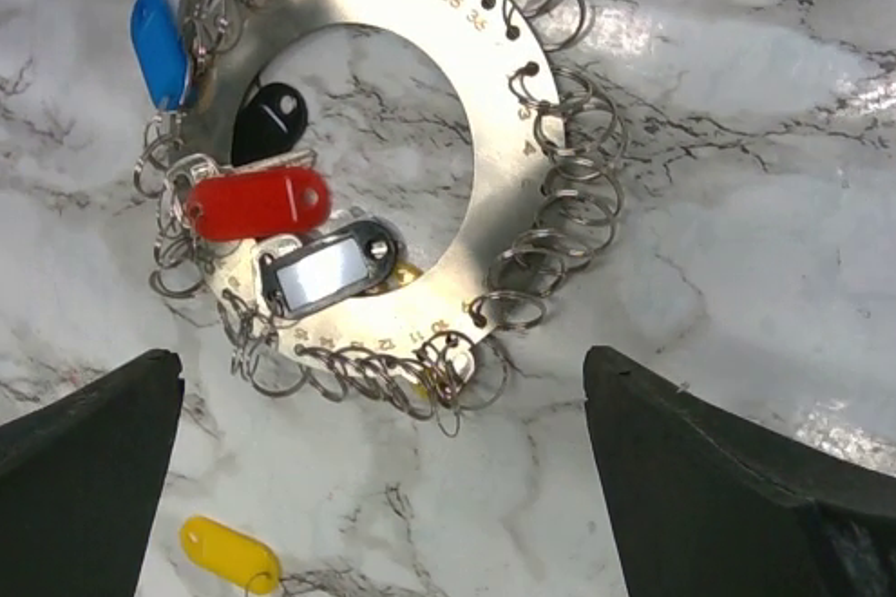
Input: If I jog the gripper right, will it be heading away from the yellow key @ 218,549?
Output: Yes.
Input: Which way — right or left — should the gripper move to back off from the black key @ 270,123?
Output: right
Input: Please indicate whether the robot's gripper is to the left or right of the blue key @ 158,46 in the image.
Output: right
Input: To get the black key @ 270,123 to the yellow key @ 218,549, which way does it have to go in the frame: down or up?
Output: down
Input: Image-frame direction for moving the red key @ 266,203 into line with the gripper: left or right?
Output: right
Input: To land on the yellow key @ 218,549, should the red key @ 266,203 move up or down on screen?
Output: down
Input: From the yellow key @ 218,549, which vertical direction in the image leads to the blue key @ 158,46? Say up or down.
Output: up
